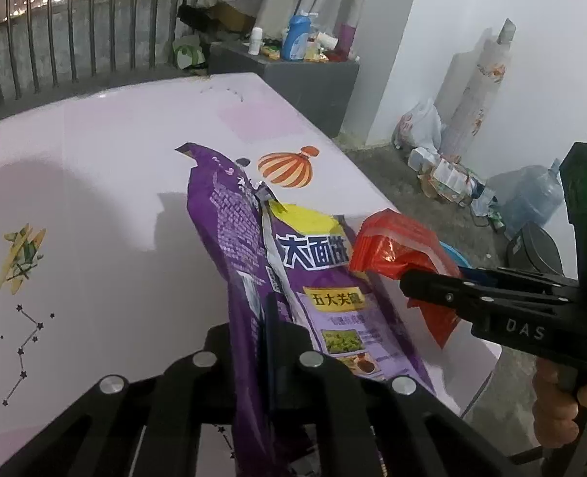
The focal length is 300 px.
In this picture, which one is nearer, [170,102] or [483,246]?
[170,102]

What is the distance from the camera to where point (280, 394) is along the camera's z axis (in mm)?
71

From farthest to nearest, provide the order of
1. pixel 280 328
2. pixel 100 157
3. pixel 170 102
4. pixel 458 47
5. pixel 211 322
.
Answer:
pixel 458 47
pixel 170 102
pixel 100 157
pixel 211 322
pixel 280 328

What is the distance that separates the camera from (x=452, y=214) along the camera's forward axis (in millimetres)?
1198

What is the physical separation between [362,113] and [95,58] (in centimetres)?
173.2

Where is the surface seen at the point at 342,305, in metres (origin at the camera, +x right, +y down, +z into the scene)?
(0.034, 0.045, 0.200)

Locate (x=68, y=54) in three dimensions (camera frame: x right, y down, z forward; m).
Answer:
(-1.412, -1.204, 1.247)

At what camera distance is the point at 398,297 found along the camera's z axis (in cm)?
21.5

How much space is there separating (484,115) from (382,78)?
23.42 inches

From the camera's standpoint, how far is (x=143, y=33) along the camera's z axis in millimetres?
1489

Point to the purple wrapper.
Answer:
(258, 270)

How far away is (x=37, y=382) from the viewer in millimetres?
108

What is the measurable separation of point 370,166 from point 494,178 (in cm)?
77.0

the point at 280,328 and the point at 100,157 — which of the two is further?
the point at 100,157

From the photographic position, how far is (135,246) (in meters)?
0.19

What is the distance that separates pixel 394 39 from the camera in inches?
40.67

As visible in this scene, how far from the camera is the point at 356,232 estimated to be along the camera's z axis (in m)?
0.26

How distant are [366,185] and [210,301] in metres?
0.21
